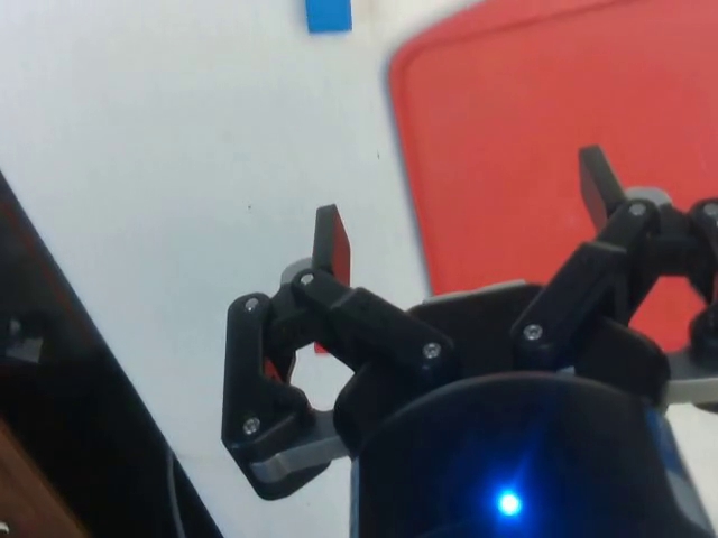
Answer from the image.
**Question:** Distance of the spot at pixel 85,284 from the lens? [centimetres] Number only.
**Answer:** 60.7

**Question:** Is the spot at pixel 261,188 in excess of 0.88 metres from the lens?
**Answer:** No.

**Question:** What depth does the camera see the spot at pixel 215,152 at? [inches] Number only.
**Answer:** 20.8

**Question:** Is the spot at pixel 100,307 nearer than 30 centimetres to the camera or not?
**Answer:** No.

